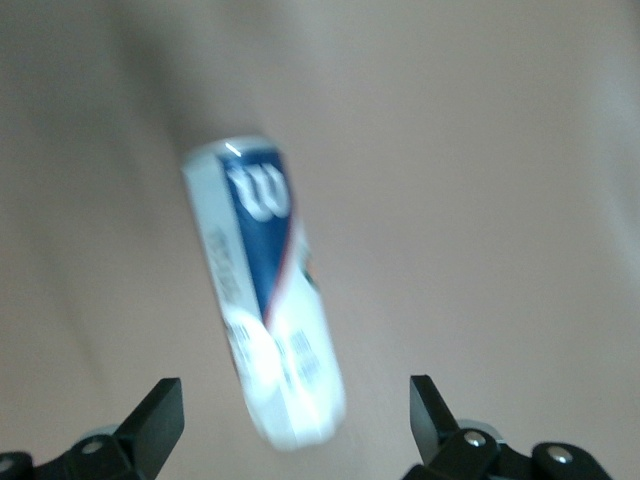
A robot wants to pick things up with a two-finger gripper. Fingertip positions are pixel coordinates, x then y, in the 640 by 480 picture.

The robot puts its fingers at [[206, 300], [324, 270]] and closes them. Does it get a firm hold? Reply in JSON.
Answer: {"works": true}

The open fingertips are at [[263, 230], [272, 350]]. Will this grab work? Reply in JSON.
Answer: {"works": false, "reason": "too_narrow"}

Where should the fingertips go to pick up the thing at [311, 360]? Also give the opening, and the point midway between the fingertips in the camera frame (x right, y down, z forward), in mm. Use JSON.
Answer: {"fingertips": [[207, 307], [325, 275]], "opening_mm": 90, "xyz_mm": [-40, 37, 288]}

